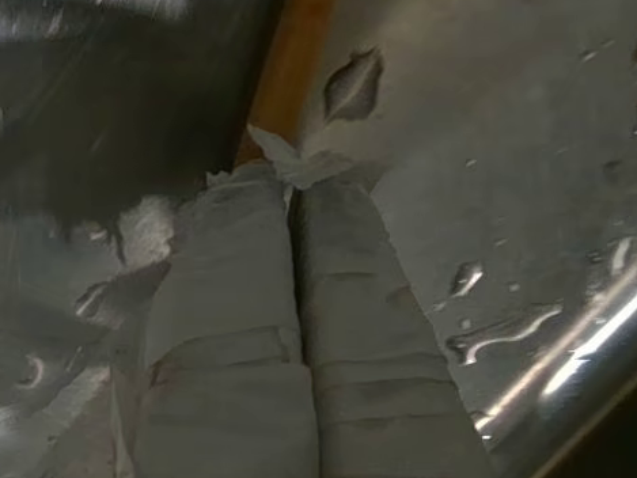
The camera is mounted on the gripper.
Operator: Which of these is closer to the viewer: the spot at pixel (615,128) or the spot at pixel (7,243)?
Robot: The spot at pixel (7,243)
Operator: What is the distance between the camera and the spot at pixel (23,346)?
Robot: 5.4 inches
Operator: From the camera's point of view, which is nearer: the spot at pixel (572,420) or the spot at pixel (554,86)?
Robot: The spot at pixel (554,86)
Operator: How far into the scene is the spot at pixel (59,370), counting from the camera?
Robot: 5.6 inches
Operator: Can you tell how far the spot at pixel (470,181) is from the camera?
Robot: 6.0 inches
